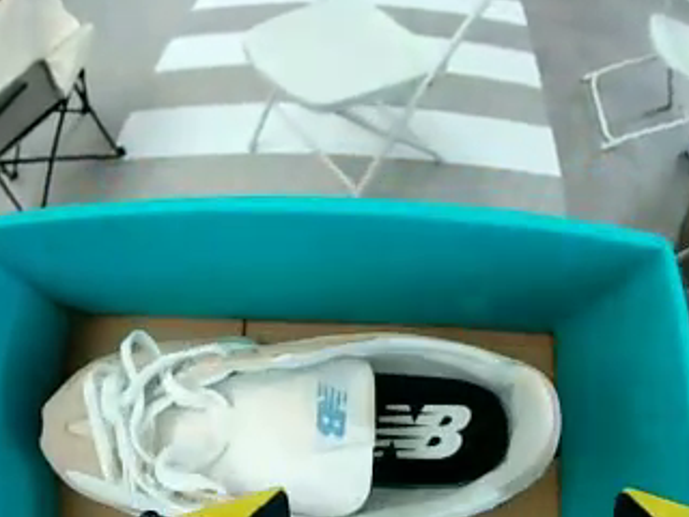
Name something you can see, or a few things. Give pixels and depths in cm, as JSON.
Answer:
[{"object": "sneaker", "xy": [298, 427], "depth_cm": 17.9}]

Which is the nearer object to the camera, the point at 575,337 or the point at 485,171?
the point at 575,337

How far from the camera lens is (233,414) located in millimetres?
187

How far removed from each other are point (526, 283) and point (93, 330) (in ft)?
0.962

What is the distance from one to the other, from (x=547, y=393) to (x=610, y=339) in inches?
3.29

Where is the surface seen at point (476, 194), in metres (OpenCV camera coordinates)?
(0.384, -0.195, 1.300)

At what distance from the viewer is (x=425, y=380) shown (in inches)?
9.05

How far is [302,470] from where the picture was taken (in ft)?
0.553

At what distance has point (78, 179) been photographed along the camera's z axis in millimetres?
1375

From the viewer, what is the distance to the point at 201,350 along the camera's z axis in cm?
19.7

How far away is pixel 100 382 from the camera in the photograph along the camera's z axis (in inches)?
7.56

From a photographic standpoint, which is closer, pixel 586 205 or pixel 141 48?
pixel 586 205

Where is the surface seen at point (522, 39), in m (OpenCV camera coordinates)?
(0.680, -0.955, 1.661)

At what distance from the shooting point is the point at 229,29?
169.0 cm

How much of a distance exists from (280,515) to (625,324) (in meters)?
0.189

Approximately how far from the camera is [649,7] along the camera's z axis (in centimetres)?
197.6

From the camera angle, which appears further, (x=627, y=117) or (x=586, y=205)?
(x=627, y=117)

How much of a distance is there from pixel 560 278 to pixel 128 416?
0.731 ft
